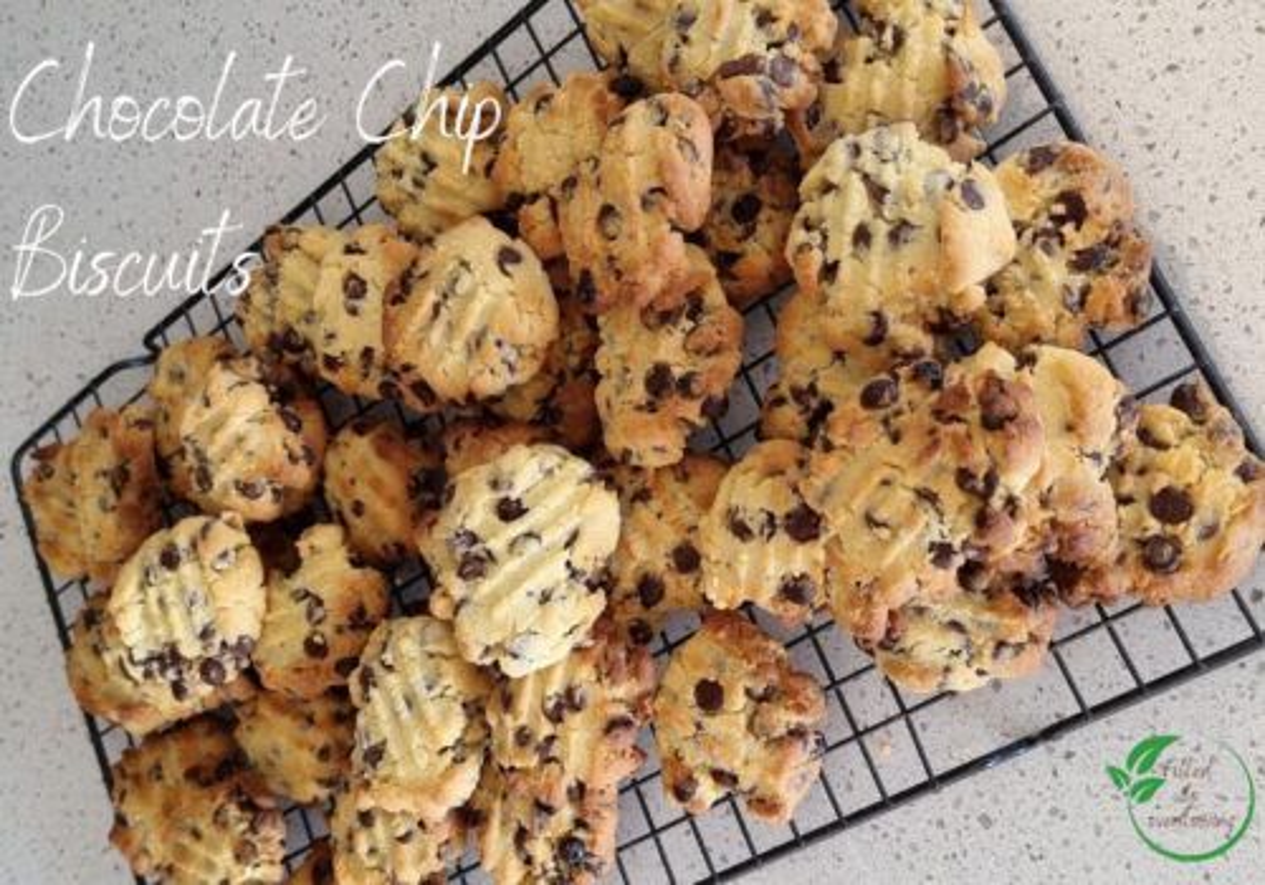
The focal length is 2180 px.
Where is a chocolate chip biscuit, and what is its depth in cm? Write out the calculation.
Pixel: (924, 486)
Opposite edges: (833, 610), (1015, 365)
Size in the image = sqrt((1015 - 833)**2 + (610 - 365)**2) = 305 px
Actual size ~ 7.3 cm
Depth = focal length * actual size / size in the image = 2180 * 7.3 / 305 = 52.2 cm
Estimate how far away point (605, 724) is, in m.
0.574
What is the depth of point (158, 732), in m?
0.663
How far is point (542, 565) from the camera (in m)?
0.562
